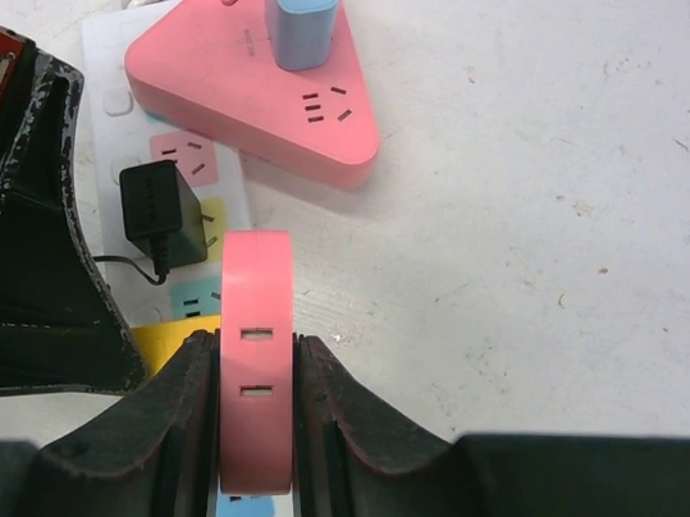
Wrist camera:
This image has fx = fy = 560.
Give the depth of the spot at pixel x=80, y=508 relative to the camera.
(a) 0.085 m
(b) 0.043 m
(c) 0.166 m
b
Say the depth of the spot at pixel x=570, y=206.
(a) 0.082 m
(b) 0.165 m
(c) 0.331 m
c
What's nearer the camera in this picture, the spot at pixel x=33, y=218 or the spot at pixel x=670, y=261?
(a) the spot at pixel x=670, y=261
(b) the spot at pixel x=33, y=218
b
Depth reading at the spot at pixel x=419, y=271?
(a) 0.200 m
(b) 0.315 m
b
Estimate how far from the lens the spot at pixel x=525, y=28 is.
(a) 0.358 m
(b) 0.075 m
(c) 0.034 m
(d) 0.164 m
a
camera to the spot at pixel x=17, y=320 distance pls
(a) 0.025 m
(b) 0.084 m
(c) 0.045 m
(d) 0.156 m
d
